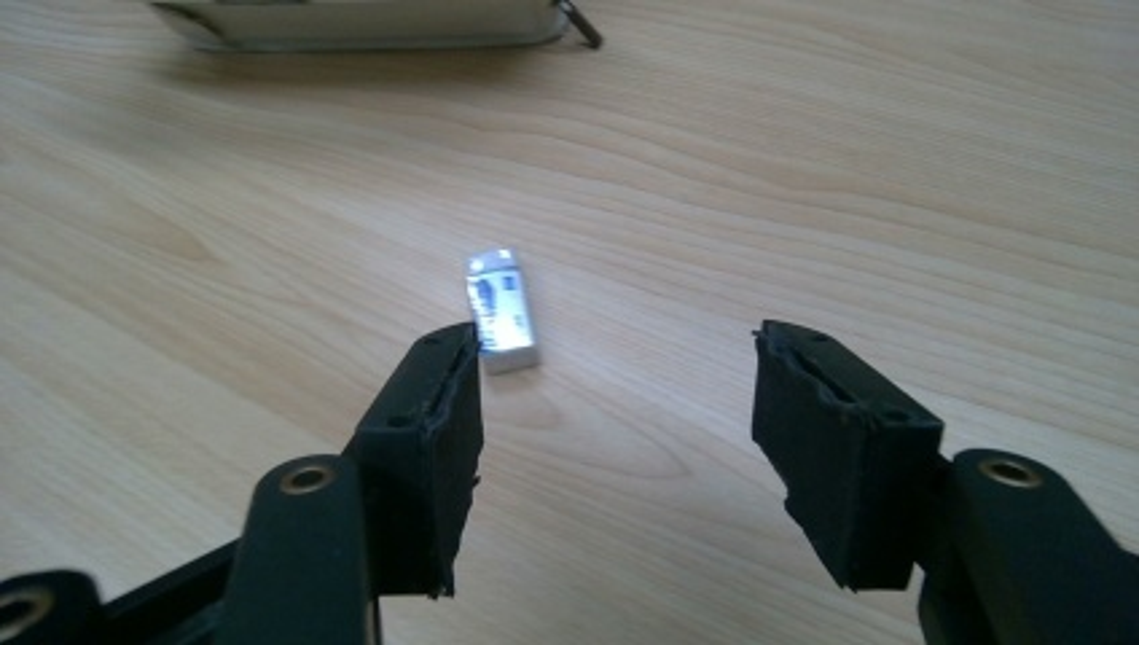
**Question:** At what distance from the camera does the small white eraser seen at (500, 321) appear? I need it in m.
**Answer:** ~0.18 metres

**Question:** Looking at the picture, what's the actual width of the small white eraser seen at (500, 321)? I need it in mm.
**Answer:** ~17 millimetres

